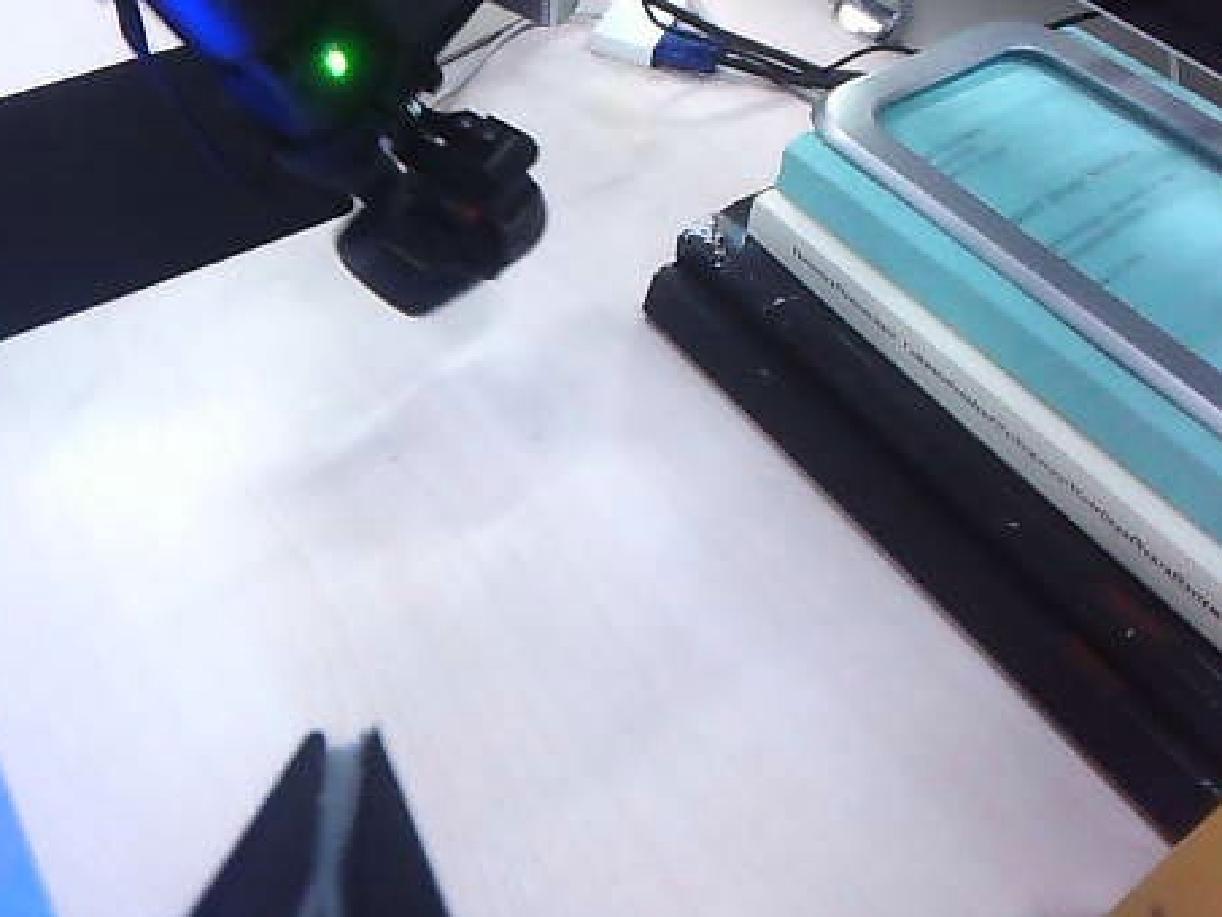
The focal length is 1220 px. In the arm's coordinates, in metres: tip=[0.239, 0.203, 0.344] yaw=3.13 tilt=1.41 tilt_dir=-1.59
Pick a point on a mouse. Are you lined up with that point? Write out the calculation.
Mouse: at (435, 244)
Going straight down, the gripper lands: below the image
Error right in the image: about 0.004 m
Error up in the image: about 0.293 m
Image right, in the arm's axes = (cos(yaw), sin(yaw)) = (cos(3.13), sin(3.13)) = (-1.000, 0.012)
Image up, in the arm's axes = (-sin(yaw), cos(yaw)) = (-0.012, -1.000)
Move = error right * image right + error up * image up = 0.004 * (-1.000, 0.012) + 0.293 * (-0.012, -1.000) = (-0.008, -0.293) m
Goal = tip + move = (0.239, 0.203) + (-0.008, -0.293) = (0.231, -0.090) m
Length of the move = sqrt((-0.008)^2 + (-0.293)^2) = 0.293 m
Lined up (within 0.02 m)? 0.293 >= 0.02, so no
